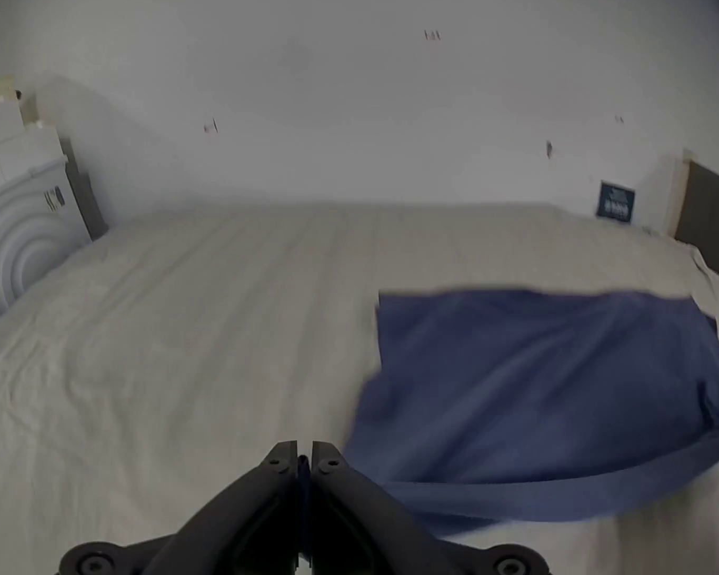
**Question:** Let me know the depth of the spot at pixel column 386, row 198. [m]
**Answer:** It's 0.828 m away.

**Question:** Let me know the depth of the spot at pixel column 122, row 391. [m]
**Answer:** It's 0.242 m away.

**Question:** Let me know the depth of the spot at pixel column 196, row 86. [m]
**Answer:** It's 0.659 m away.

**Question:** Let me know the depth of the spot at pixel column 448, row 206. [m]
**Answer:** It's 0.721 m away.

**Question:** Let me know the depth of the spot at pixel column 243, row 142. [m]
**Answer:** It's 0.759 m away.

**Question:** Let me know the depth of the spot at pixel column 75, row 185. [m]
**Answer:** It's 0.736 m away.

